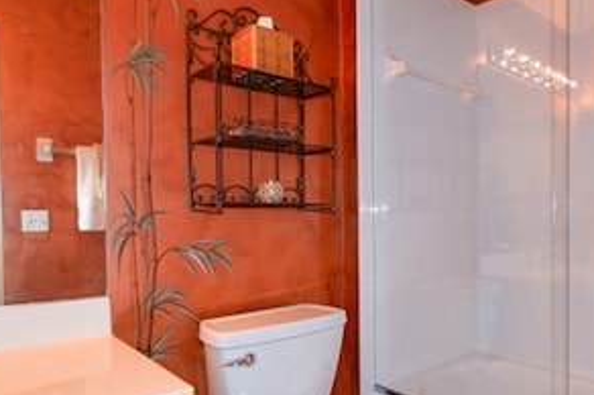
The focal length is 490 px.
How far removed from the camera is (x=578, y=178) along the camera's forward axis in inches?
75.7

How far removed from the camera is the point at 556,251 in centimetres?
198

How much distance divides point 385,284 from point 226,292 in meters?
0.63

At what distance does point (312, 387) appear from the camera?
146 centimetres

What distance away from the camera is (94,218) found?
54.5 inches

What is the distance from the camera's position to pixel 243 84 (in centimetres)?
170

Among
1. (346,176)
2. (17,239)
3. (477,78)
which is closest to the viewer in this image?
(17,239)

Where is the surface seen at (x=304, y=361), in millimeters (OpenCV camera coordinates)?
(24, 499, 1442)

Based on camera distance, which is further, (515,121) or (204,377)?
(515,121)

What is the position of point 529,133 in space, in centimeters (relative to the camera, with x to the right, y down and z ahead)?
(101, -27, 210)

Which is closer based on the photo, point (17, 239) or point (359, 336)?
point (17, 239)

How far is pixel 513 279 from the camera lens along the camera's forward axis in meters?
2.09

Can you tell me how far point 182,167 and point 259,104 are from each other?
369mm

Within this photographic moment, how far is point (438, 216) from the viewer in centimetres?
210

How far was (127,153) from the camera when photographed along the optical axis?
4.79ft

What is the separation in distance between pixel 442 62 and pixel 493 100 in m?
0.30

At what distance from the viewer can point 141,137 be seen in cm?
149

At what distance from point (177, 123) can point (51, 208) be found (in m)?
0.43

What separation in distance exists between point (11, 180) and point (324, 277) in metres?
1.02

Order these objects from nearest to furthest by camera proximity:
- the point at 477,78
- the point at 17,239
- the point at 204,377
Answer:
the point at 17,239 < the point at 204,377 < the point at 477,78

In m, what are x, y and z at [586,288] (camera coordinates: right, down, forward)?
(1.19, 0.37, 1.86)

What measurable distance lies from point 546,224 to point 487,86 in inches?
26.9

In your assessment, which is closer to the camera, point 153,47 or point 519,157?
point 153,47
